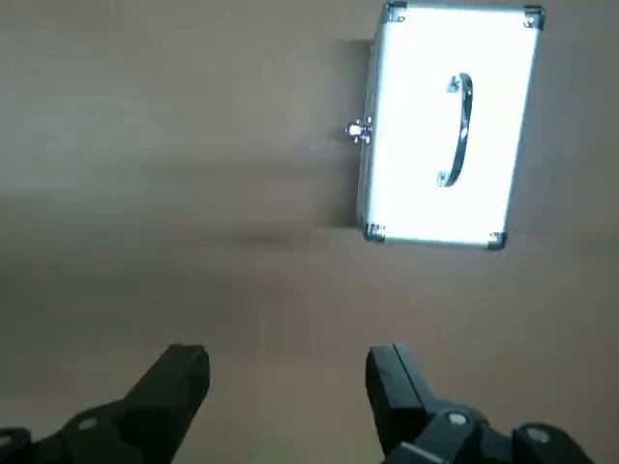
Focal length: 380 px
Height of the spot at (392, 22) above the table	11.4 centimeters.
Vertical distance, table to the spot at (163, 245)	0.0 centimeters.
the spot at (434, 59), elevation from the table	10.4 centimeters.
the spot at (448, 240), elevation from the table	11.7 centimeters.
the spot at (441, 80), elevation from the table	10.4 centimeters.
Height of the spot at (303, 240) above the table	0.0 centimeters.
